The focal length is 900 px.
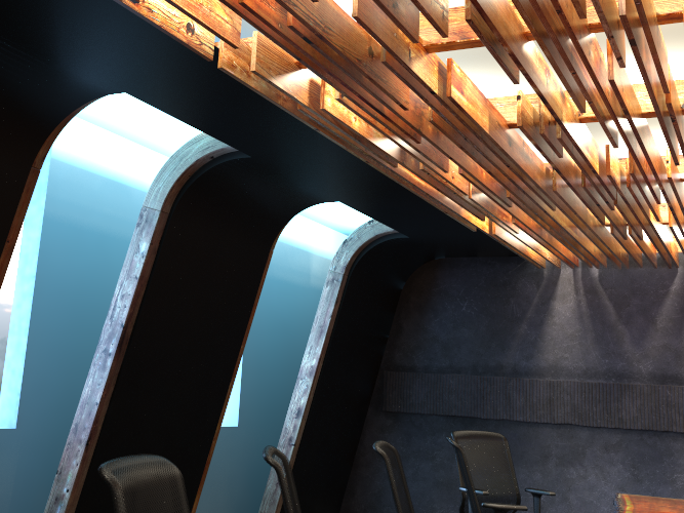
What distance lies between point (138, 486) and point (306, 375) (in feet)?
22.2

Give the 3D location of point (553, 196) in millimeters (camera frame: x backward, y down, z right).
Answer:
(-6703, -447, 1536)

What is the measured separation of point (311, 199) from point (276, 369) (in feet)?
11.3

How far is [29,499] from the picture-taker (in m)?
6.89

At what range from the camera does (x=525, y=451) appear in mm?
10084

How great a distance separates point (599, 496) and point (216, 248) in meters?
5.05

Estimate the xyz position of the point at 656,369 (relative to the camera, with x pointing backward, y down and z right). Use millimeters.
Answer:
(-9682, 1126, 3195)

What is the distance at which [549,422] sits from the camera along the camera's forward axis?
10006 millimetres

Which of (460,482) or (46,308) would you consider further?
(460,482)

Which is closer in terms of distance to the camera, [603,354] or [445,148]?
[445,148]

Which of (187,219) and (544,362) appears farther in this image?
(544,362)

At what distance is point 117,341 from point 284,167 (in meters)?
1.73

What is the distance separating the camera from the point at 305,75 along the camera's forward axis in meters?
4.68

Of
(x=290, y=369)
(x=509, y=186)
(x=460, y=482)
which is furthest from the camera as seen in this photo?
(x=290, y=369)

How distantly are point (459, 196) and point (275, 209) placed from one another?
164 cm

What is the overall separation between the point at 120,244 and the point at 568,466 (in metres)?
5.24

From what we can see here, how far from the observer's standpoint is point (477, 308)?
1052 cm

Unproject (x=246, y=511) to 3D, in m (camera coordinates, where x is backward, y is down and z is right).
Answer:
(-9.90, 2.68, -1.03)

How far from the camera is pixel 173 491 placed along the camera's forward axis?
9.97 ft

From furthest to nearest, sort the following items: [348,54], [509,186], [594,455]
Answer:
[594,455]
[509,186]
[348,54]

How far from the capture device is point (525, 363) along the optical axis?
10.2m

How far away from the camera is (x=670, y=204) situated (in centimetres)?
671

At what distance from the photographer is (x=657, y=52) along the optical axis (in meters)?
3.82
